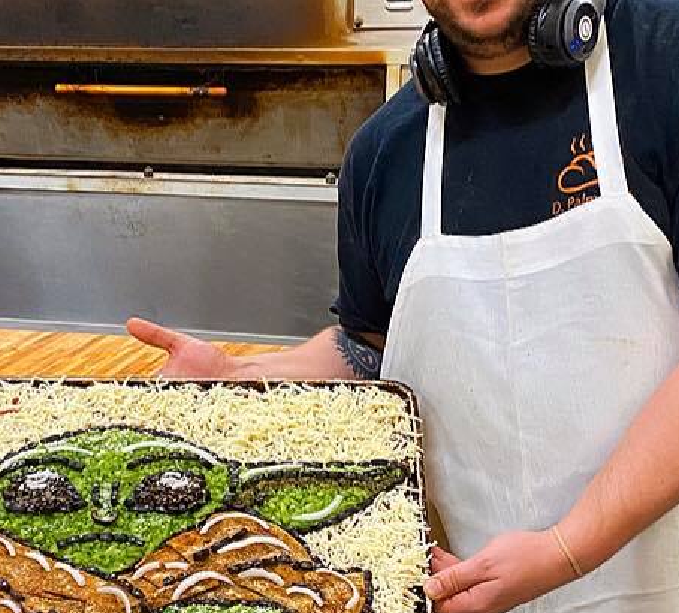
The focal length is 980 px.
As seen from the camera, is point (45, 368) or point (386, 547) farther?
point (45, 368)

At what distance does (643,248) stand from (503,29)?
338mm

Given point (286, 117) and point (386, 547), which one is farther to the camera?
point (286, 117)

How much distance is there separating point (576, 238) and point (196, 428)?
0.55 meters

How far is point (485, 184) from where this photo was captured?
53.2 inches

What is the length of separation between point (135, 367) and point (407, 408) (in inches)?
39.0

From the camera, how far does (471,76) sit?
1388 millimetres

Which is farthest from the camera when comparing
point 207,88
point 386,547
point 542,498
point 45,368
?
point 207,88

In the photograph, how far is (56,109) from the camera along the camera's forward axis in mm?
3017

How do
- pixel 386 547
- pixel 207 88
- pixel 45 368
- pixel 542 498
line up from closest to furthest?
pixel 386 547 < pixel 542 498 < pixel 45 368 < pixel 207 88

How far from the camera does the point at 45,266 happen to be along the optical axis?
121 inches

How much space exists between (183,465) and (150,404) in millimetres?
172

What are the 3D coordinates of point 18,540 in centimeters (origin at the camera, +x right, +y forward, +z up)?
(-37, 111, -27)

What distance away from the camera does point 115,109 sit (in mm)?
2990

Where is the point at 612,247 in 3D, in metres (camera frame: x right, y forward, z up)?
(0.34, 1.27, 0.08)

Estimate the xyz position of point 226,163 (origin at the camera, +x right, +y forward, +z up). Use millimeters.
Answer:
(-348, 2991, 441)

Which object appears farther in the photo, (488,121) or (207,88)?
(207,88)

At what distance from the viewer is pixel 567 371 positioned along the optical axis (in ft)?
4.28

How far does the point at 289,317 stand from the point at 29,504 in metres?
1.87

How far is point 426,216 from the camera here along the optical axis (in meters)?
1.39

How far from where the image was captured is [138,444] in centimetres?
125

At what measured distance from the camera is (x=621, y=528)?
3.92 feet

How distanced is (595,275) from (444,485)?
1.22ft
